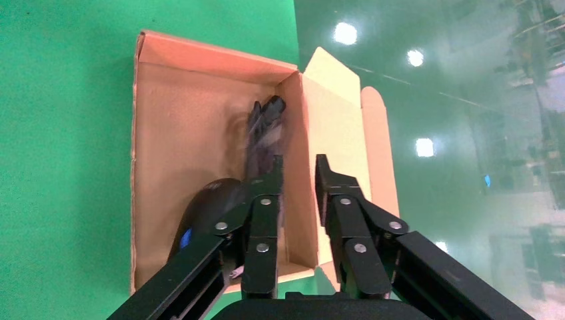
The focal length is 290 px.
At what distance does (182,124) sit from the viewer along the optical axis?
0.31 metres

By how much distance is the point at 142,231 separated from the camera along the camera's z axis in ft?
0.90

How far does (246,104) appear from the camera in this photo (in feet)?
1.18

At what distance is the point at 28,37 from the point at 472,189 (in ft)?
2.60

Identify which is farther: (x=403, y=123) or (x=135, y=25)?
(x=403, y=123)

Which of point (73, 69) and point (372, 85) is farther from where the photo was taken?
point (372, 85)

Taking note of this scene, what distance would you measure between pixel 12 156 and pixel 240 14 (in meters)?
0.29

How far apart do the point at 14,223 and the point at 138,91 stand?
0.15 m

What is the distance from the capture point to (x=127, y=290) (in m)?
0.26

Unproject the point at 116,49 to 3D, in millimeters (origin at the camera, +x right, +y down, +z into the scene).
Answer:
(-170, -116, 292)

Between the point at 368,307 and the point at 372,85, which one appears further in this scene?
the point at 372,85

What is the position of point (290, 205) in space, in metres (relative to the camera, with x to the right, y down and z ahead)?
(0.008, 0.049, 0.341)

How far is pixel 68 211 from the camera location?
0.25 metres

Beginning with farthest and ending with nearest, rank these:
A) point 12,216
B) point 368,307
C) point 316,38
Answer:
point 316,38 → point 12,216 → point 368,307

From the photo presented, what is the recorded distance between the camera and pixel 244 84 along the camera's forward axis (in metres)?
0.36

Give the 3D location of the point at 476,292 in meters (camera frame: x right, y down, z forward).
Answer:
(0.049, 0.033, 0.074)

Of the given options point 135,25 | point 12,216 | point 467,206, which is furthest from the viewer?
point 467,206

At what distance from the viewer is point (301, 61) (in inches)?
16.87

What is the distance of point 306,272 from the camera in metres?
0.31

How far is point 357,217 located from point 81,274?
0.839ft

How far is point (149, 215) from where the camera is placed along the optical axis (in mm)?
280

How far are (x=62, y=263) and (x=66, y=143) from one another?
0.10 metres

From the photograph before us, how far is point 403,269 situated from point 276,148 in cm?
25.2
